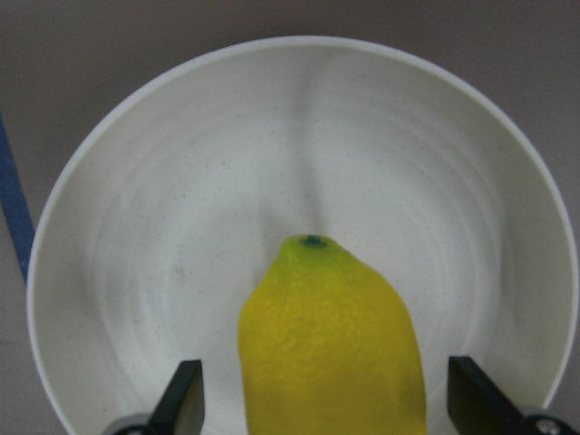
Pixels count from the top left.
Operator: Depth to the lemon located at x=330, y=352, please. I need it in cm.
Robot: 11.7 cm.
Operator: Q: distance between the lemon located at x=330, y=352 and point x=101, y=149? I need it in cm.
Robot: 9.8 cm.
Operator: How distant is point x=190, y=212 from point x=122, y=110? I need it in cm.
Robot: 4.7 cm.
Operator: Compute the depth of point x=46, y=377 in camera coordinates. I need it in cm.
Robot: 15.3 cm.
